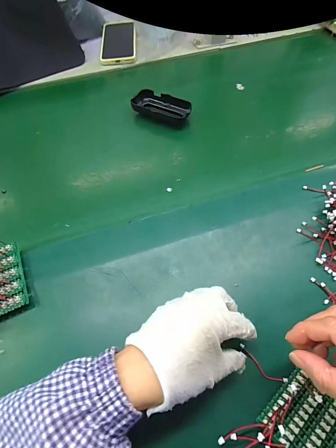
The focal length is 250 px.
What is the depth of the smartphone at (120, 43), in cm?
59.4
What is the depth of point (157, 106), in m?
0.465
